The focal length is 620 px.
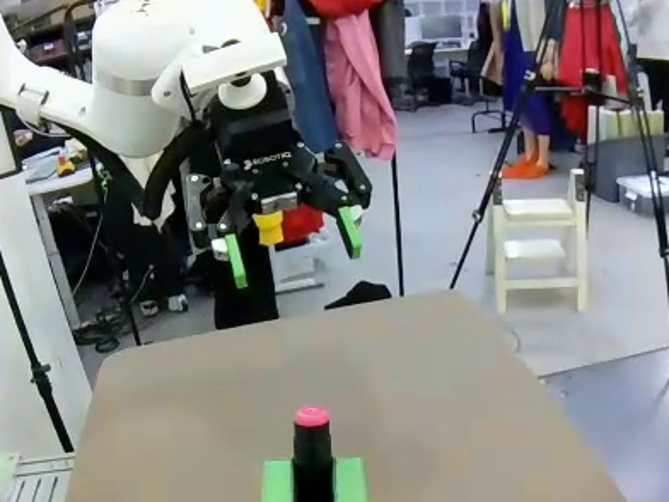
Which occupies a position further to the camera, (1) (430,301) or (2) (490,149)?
(2) (490,149)

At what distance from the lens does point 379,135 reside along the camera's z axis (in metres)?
2.129

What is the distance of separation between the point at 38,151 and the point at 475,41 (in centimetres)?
420.9

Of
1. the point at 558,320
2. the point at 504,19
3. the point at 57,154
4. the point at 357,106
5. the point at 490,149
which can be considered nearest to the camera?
the point at 357,106

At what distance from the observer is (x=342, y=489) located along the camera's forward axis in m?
0.128

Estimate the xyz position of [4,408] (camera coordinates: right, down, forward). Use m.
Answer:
(-1.112, 0.508, 1.829)

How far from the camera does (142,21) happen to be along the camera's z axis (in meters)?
0.525

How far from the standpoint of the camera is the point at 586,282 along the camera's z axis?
9.807ft

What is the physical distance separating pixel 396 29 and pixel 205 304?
1.743 metres

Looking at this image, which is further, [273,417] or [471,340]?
[471,340]

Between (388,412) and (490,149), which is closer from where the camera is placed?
(388,412)

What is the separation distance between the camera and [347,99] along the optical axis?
2.073 metres

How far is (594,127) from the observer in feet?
12.763

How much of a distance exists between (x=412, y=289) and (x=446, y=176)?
191.0 cm

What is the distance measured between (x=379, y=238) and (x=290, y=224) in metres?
1.757

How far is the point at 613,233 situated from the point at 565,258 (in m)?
0.787

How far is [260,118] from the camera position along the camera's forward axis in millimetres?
489

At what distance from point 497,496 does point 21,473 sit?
761mm

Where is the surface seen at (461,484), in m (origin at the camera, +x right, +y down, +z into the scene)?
(0.136, 0.242, 0.610)

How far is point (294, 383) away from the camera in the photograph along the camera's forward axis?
0.817 m

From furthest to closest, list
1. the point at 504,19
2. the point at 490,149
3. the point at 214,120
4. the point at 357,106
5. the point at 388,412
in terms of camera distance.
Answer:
the point at 490,149 → the point at 504,19 → the point at 357,106 → the point at 388,412 → the point at 214,120

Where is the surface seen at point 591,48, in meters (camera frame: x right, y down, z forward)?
(1.745, -1.414, 3.851)

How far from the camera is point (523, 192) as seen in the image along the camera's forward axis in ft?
14.124
